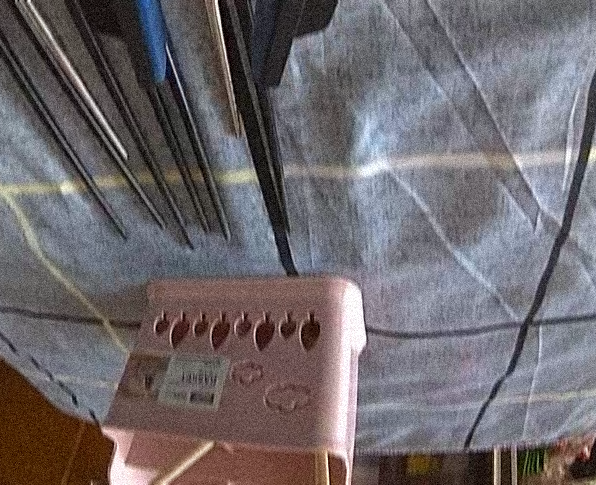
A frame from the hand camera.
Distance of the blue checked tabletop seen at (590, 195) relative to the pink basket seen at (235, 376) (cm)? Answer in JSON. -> {"estimate_cm": 22.2}
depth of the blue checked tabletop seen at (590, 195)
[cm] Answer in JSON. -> {"estimate_cm": 22.4}
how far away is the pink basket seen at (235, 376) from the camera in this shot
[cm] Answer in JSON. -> {"estimate_cm": 27.0}
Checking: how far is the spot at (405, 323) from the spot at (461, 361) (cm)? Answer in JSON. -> {"estimate_cm": 7.8}
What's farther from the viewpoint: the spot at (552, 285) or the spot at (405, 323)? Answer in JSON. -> {"estimate": "spot at (405, 323)"}
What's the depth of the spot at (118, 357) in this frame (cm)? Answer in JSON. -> {"estimate_cm": 42.3}
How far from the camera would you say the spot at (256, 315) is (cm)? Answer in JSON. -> {"estimate_cm": 29.7}
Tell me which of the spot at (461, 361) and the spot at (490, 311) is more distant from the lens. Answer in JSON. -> {"estimate": "spot at (461, 361)"}
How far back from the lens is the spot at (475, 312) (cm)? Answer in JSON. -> {"estimate_cm": 31.3}
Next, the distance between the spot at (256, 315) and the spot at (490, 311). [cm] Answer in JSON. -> {"estimate_cm": 15.9}
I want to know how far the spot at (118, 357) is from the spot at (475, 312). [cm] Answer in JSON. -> {"estimate_cm": 31.5}
